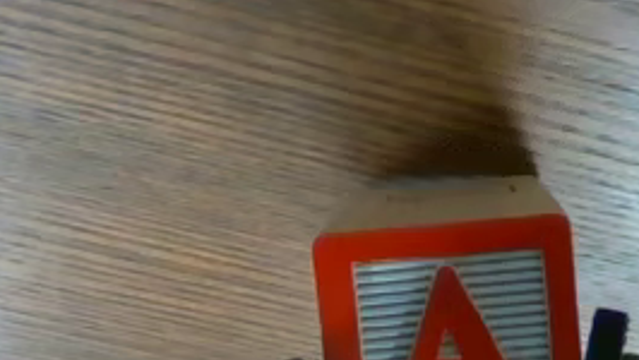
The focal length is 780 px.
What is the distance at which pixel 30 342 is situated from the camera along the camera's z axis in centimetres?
16.0

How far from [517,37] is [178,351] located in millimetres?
93

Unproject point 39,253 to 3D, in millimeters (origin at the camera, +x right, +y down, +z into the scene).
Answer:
(-47, 12, 142)

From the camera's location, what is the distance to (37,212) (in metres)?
0.136

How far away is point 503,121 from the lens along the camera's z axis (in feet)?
0.361

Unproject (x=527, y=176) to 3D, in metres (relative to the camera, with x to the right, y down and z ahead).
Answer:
(0.032, -0.001, 0.116)

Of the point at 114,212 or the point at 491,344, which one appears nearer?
the point at 491,344

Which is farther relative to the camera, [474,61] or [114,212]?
[114,212]

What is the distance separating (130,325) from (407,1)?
8.6 cm

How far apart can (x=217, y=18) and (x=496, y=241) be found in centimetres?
4.7

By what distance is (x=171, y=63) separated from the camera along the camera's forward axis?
4.39 inches

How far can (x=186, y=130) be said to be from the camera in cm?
11.9

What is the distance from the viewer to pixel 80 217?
0.135 meters

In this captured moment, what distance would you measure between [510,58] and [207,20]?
0.135 ft

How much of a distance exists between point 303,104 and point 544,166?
0.037 meters

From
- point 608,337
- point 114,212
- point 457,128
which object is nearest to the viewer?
point 608,337

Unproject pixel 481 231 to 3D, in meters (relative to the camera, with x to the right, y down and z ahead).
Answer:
(0.019, 0.006, 0.091)

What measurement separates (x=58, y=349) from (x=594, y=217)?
4.14 inches

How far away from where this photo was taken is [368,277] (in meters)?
0.094

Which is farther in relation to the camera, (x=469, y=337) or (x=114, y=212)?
(x=114, y=212)

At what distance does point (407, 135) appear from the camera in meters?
0.114

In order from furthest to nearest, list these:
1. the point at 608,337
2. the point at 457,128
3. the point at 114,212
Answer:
the point at 114,212 → the point at 457,128 → the point at 608,337

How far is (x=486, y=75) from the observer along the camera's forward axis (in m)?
0.105
